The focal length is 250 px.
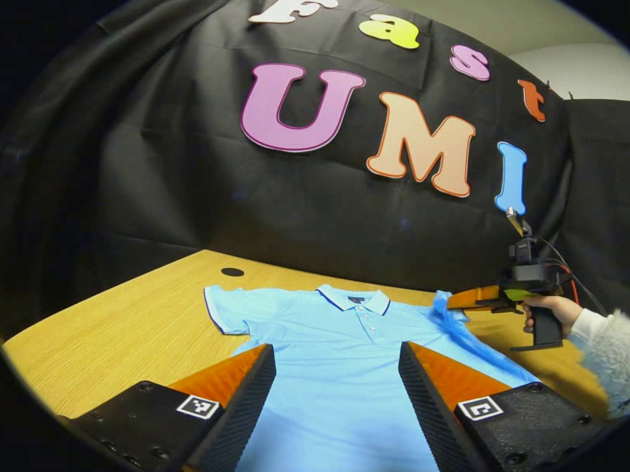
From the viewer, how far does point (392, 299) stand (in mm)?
566

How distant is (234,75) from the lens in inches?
21.71

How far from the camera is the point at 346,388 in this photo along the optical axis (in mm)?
214

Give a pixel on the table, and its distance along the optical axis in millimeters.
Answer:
(139, 331), 232 millimeters

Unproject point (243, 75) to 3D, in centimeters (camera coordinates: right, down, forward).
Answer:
(-22.2, -52.6, 55.7)

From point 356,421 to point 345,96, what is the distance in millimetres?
752

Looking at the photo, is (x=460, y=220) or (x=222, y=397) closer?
(x=222, y=397)

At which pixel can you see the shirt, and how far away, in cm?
(327, 378), 22.8 cm

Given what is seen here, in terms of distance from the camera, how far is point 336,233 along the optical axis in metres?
0.65

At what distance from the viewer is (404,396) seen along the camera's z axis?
200mm

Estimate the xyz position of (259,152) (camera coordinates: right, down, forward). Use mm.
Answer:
(-149, -247, 607)

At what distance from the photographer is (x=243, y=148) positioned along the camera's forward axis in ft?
1.97

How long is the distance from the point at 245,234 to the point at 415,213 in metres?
0.46

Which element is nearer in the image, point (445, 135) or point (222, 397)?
point (222, 397)

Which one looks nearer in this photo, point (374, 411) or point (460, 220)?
point (374, 411)

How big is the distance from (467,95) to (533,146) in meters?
0.33

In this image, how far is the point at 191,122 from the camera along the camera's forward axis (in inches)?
22.29

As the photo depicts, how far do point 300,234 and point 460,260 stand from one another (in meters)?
0.47

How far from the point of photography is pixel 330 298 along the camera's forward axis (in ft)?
1.56
